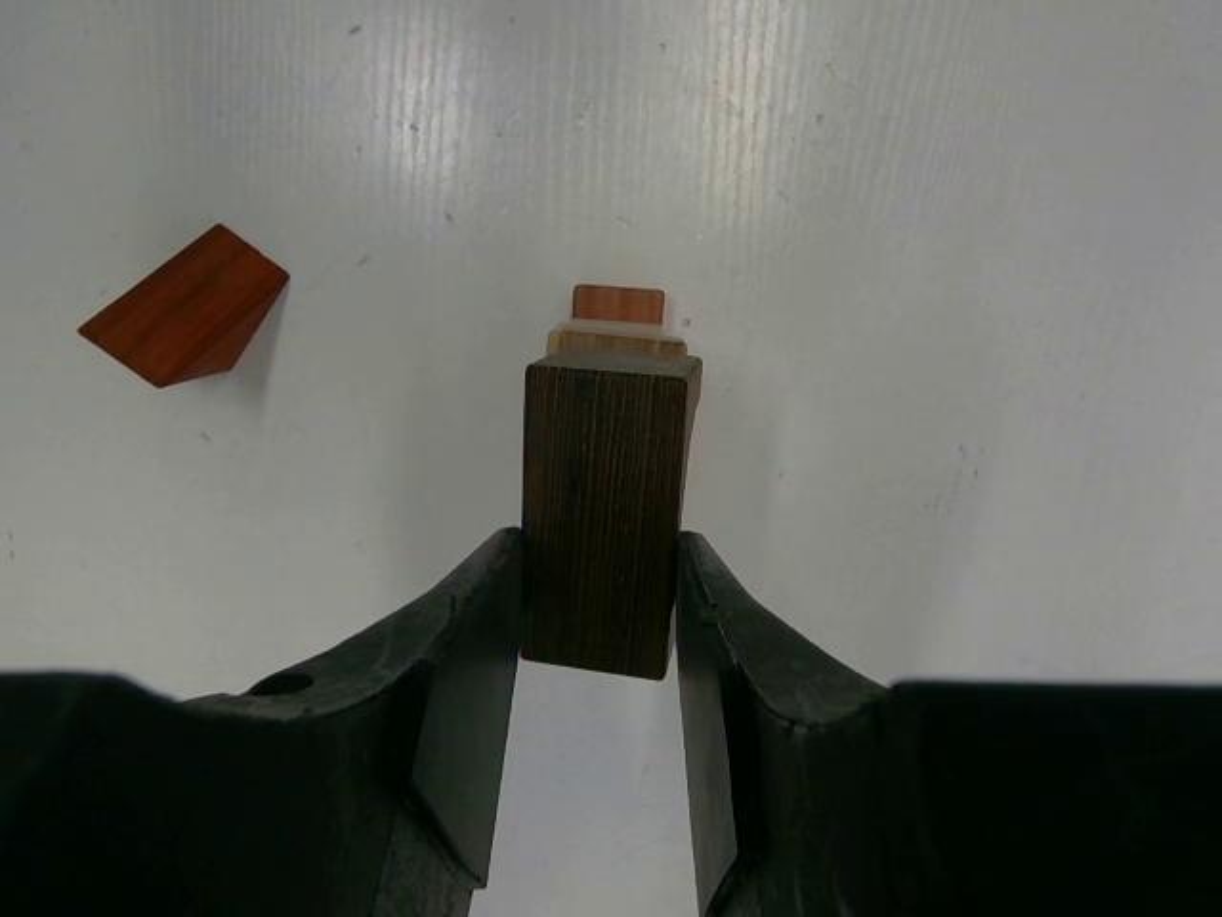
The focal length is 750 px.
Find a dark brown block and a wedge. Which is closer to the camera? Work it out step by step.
Dark brown block: pixel (606, 512), depth ~ 14.2 cm
Wedge: pixel (184, 308), depth ~ 23.5 cm
Compare the depths: 14.2 < 23.5
Answer: dark brown block
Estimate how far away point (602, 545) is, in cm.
14.4
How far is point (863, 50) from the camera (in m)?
0.238
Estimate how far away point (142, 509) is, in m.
0.279
